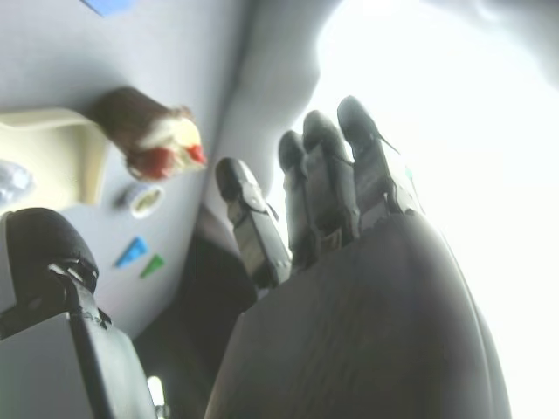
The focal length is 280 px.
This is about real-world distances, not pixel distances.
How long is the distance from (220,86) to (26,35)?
0.555 feet

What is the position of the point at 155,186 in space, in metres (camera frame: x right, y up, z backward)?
(-0.143, 0.032, -0.288)

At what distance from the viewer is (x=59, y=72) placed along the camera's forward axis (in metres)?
0.158

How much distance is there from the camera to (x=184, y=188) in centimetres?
37.5

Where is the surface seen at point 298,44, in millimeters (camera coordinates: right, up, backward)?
(2, 156, -254)

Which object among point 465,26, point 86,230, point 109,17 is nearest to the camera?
point 109,17

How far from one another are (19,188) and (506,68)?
0.333m

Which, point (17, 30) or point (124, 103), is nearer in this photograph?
point (17, 30)

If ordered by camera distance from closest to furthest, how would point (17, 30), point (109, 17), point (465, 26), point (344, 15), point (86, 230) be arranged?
1. point (17, 30)
2. point (109, 17)
3. point (465, 26)
4. point (344, 15)
5. point (86, 230)

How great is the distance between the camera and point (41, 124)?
16.2 centimetres

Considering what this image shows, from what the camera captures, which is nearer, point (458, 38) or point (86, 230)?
point (458, 38)

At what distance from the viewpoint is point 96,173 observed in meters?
0.225

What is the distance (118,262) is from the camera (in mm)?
352

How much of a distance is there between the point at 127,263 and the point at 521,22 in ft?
1.479

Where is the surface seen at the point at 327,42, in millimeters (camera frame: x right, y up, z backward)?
(27, 150, -241)

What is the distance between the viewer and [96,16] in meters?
0.155

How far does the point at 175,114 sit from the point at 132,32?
0.186 feet

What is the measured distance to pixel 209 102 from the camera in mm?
289

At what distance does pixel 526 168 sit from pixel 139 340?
74.2cm

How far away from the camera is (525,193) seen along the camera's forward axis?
0.237 meters

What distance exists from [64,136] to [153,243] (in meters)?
0.241

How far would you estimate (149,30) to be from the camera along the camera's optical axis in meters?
0.187

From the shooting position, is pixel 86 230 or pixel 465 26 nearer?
pixel 465 26
